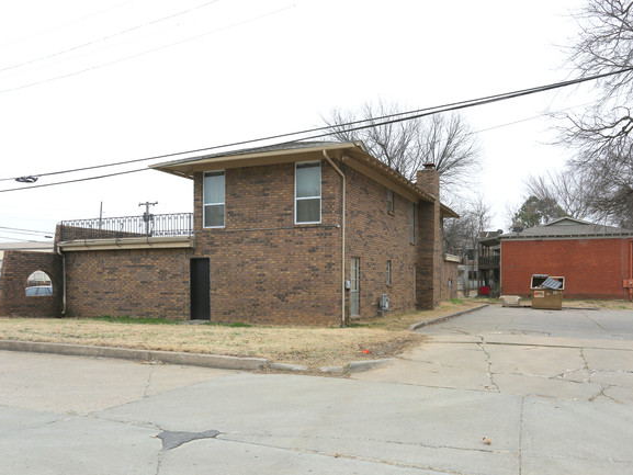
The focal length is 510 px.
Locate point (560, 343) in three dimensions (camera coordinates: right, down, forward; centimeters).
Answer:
(524, 229, 1094)

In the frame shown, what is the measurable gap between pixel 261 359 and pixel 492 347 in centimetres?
498

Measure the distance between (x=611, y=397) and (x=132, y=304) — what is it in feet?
52.0

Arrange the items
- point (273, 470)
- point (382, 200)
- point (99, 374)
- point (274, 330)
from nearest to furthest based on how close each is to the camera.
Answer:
point (273, 470)
point (99, 374)
point (274, 330)
point (382, 200)

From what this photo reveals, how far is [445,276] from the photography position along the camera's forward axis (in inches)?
1220

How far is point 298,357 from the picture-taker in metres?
9.48

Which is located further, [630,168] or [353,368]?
[630,168]

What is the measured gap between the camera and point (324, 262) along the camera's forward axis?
15.0m

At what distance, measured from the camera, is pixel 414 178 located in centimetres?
4077

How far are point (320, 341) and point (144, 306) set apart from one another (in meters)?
9.76

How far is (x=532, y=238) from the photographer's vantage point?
33.6 meters

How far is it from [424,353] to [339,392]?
3.30 metres

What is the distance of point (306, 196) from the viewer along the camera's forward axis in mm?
15433

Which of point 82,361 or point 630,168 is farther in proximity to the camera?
point 630,168

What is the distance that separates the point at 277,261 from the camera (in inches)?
619

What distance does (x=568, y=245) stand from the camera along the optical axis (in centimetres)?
3269

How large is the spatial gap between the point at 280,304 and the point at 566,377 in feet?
29.4

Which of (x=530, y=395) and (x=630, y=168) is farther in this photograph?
(x=630, y=168)

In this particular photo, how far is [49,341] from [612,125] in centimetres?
1661

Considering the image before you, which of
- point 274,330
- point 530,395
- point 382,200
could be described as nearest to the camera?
point 530,395

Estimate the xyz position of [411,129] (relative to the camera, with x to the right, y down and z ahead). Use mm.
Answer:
(7652, -8620, 40895)

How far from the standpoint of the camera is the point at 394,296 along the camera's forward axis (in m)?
19.6

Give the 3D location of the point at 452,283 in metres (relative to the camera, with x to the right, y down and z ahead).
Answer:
(9.16, 3.10, 34.32)
